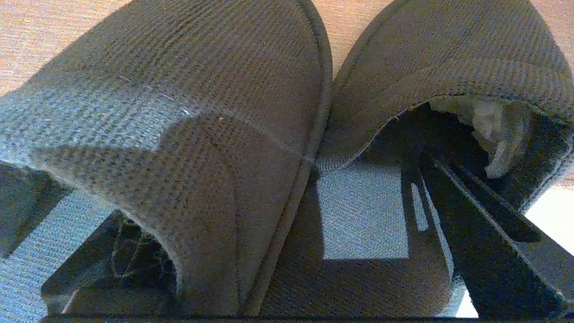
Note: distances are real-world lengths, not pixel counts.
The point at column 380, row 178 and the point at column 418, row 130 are two centimetres apart.
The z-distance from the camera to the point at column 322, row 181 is ten centimetres.
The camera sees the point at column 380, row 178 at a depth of eleven centimetres.
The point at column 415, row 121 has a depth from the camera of eleven centimetres.
